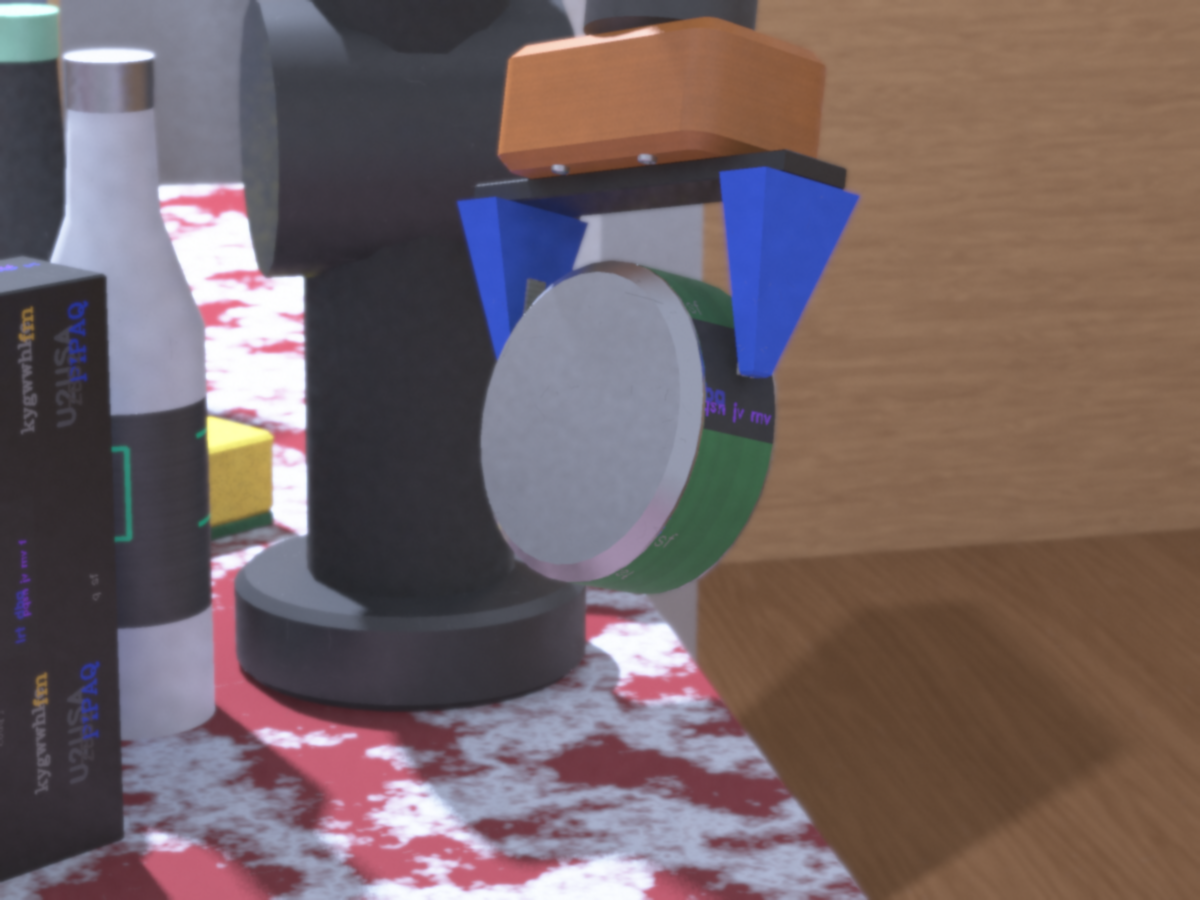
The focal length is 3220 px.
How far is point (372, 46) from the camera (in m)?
1.098
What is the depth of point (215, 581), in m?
1.284
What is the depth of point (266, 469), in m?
1.354
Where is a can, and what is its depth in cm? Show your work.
Pixel: (626, 430)
Endpoints: (597, 587), (661, 270)
Span in the image = √((661 − 597)² + (587 − 270)²) = 323 px
Real span ≈ 8.3 cm
Depth = focal length × real span ÷ span in the image = 3220 × 8.3 ÷ 323 = 82.7 cm
